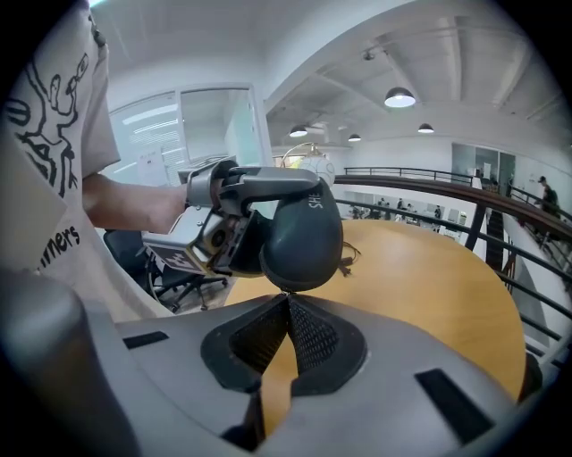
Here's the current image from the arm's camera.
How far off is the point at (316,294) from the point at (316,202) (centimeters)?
31.2
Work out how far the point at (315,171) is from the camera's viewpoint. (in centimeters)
38.8
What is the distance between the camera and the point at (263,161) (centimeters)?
174.5
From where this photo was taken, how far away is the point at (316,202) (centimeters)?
12.5
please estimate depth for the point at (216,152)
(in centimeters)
370.4
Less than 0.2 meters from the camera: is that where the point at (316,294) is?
No
